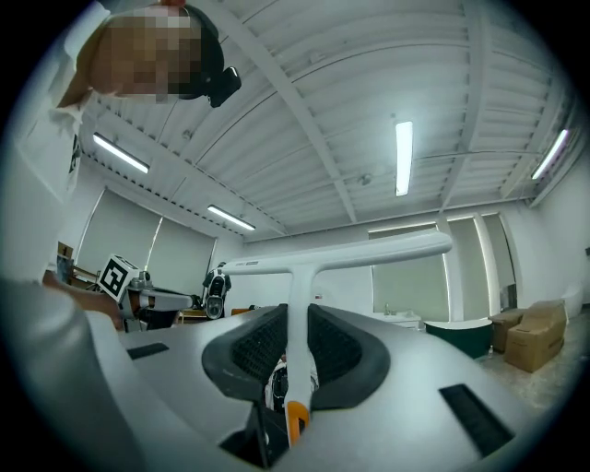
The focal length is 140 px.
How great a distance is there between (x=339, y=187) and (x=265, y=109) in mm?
1441

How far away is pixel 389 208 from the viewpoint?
8.539 ft

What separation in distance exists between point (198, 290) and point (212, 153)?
12.427 feet

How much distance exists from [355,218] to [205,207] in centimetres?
359.5

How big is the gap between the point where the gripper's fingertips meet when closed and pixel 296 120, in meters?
1.788

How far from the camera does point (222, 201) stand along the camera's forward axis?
2774mm

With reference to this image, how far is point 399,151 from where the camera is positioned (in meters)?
1.126

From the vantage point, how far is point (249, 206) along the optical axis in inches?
113.06

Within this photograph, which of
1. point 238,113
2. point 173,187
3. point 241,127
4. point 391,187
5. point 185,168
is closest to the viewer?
point 238,113

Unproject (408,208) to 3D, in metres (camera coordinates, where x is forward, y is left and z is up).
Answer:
(2.376, -2.288, 0.585)

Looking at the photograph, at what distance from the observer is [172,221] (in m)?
3.100

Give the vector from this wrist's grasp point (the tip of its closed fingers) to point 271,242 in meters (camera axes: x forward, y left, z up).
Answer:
(4.185, 0.795, -0.124)

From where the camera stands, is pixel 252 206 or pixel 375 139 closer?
pixel 375 139

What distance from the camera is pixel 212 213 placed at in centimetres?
340.0

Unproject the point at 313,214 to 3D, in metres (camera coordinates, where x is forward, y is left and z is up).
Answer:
(3.161, -0.386, 0.529)

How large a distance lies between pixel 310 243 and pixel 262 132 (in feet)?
8.930

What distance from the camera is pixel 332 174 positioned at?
176.8cm

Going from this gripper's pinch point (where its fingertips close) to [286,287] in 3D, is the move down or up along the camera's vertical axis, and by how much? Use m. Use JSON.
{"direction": "down", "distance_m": 1.252}

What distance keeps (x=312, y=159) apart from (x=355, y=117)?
779 millimetres

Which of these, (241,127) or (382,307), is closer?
(241,127)

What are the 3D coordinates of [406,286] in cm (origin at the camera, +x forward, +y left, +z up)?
(222.5, -212.2, -95.5)

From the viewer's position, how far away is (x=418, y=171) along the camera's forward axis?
1.640 meters

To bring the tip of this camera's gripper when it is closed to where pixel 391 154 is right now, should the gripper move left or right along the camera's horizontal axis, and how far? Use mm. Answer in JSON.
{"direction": "right", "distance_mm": 1272}

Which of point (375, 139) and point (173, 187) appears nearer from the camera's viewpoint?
point (375, 139)

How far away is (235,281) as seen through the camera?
14.558ft

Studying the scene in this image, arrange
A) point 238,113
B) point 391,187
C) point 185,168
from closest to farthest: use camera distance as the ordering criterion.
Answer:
1. point 238,113
2. point 185,168
3. point 391,187

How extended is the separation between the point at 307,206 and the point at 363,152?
5.037 ft
